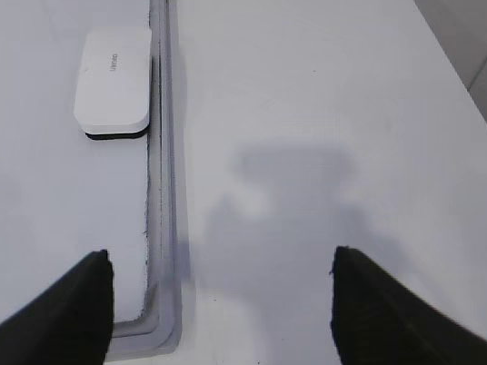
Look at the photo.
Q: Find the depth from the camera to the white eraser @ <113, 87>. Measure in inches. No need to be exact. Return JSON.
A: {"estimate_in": 15}
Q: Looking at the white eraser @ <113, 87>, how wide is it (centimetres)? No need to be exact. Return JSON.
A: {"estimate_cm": 6}
